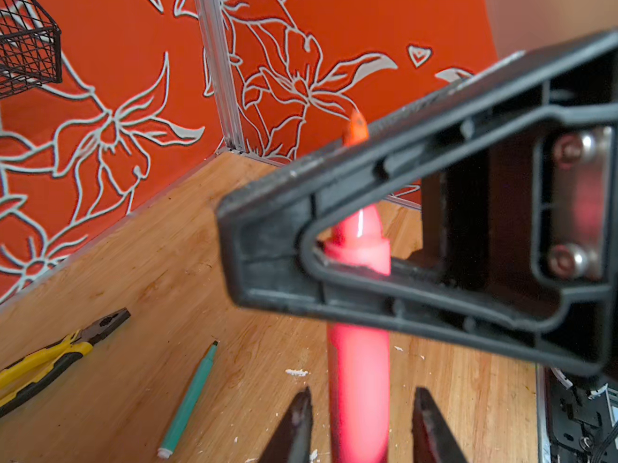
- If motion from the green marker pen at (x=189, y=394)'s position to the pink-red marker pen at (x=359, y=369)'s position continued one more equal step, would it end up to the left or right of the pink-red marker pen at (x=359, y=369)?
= right
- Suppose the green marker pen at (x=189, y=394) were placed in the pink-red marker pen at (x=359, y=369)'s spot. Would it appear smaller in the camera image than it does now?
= no
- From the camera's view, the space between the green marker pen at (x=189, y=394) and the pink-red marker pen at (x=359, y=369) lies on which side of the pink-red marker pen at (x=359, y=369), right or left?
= left
